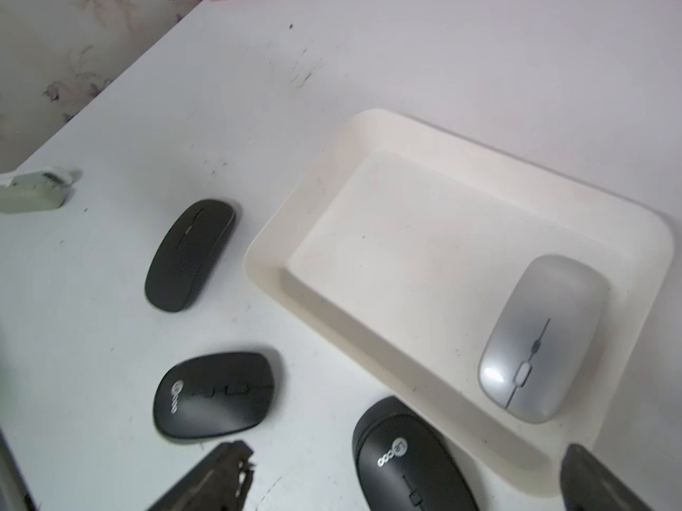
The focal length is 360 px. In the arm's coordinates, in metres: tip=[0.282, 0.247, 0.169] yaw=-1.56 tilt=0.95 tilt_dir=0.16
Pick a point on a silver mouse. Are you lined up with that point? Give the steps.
Silver mouse: pixel (548, 323)
Where the gripper would land if lowered straight down: (437, 459)
Offset right in the image ~ 0.079 m
Offset up in the image ~ 0.078 m
Image right, in the arm's axes = (cos(yaw), sin(yaw)) = (cos(-1.56), sin(-1.56)) = (0.011, -1.000)
Image up, in the arm's axes = (-sin(yaw), cos(yaw)) = (1.000, 0.011)
Move = offset right * image right + offset up * image up = 0.079 * (0.011, -1.000) + 0.078 * (1.000, 0.011) = (0.079, -0.078) m
Goal = tip + move = (0.282, 0.247) + (0.079, -0.078) = (0.361, 0.169) m
Distance to move = sqrt(0.079**2 + (-0.078)**2) = 0.111 m
Lined up (within 0.02 m)? 0.111 >= 0.02, so no
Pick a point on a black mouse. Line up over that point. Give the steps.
Black mouse: pixel (421, 503)
Where the gripper would land if lowered straight down: (437, 459)
Offset right in the image ~ -0.010 m
Offset up in the image ~ -0.022 m
Image right, in the arm's axes = (cos(yaw), sin(yaw)) = (cos(-1.56), sin(-1.56)) = (0.011, -1.000)
Image up, in the arm's axes = (-sin(yaw), cos(yaw)) = (1.000, 0.011)
Move = offset right * image right + offset up * image up = -0.010 * (0.011, -1.000) + (-0.022) * (1.000, 0.011) = (-0.022, 0.010) m
Goal = tip + move = (0.282, 0.247) + (-0.022, 0.010) = (0.260, 0.257) m
Distance to move = sqrt((-0.022)**2 + 0.010**2) = 0.024 m
Lined up before the move (within 0.02 m)? 0.024 >= 0.02, so no
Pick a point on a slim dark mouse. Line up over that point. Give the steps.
Slim dark mouse: pixel (193, 244)
Where the gripper would land if lowered straight down: (437, 459)
Offset right in the image ~ -0.222 m
Offset up in the image ~ 0.166 m
Image right, in the arm's axes = (cos(yaw), sin(yaw)) = (cos(-1.56), sin(-1.56)) = (0.011, -1.000)
Image up, in the arm's axes = (-sin(yaw), cos(yaw)) = (1.000, 0.011)
Move = offset right * image right + offset up * image up = -0.222 * (0.011, -1.000) + 0.166 * (1.000, 0.011) = (0.164, 0.224) m
Goal = tip + move = (0.282, 0.247) + (0.164, 0.224) = (0.446, 0.471) m
Distance to move = sqrt(0.164**2 + 0.224**2) = 0.278 m
Lined up before the move (within 0.02 m)? 0.278 >= 0.02, so no
